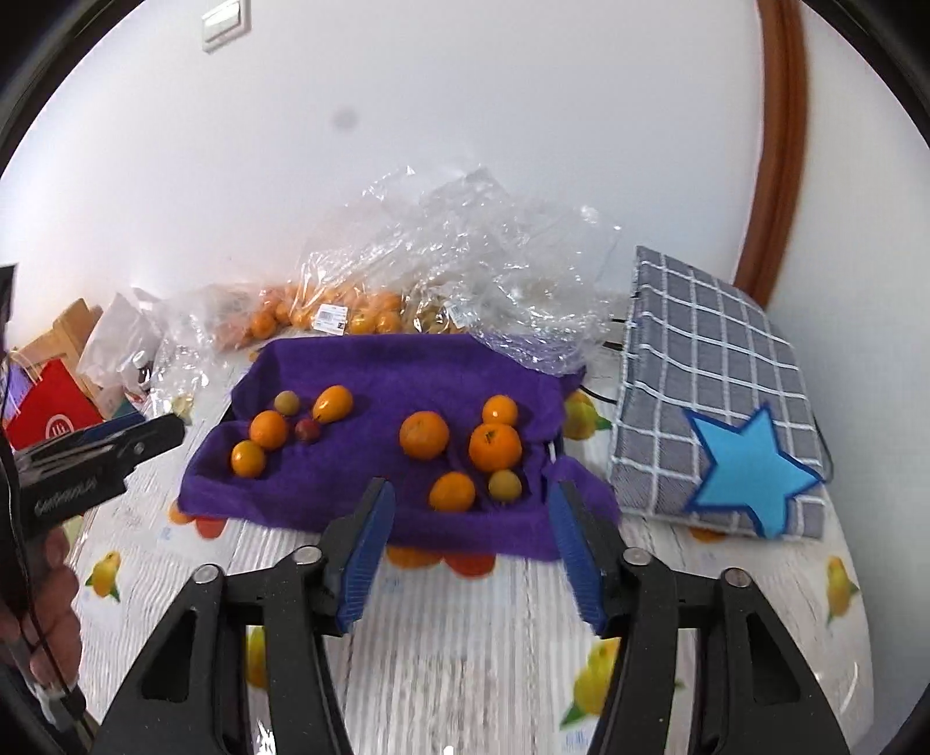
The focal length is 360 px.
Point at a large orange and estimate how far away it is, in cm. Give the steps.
Location: (453, 491)
Endpoints: (430, 491), (475, 491)
Apparent size = 475 − 430 = 45 px
Actual size ≈ 3.3 cm
Distance from the camera = focal length × actual size / apparent size = 360 × 3.3 / 45 = 26.4 cm
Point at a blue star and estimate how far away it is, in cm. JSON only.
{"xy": [750, 475], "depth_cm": 23.9}
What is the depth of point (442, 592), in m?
0.225
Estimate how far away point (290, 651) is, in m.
0.046
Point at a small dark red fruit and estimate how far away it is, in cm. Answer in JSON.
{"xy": [308, 431], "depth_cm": 30.8}
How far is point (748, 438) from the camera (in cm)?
26.5
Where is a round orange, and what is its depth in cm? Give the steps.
Location: (495, 446)
Endpoints: (468, 448), (521, 448)
Apparent size = 521 − 468 = 53 px
Actual size ≈ 4.1 cm
Distance from the camera = focal length × actual size / apparent size = 360 × 4.1 / 53 = 27.8 cm
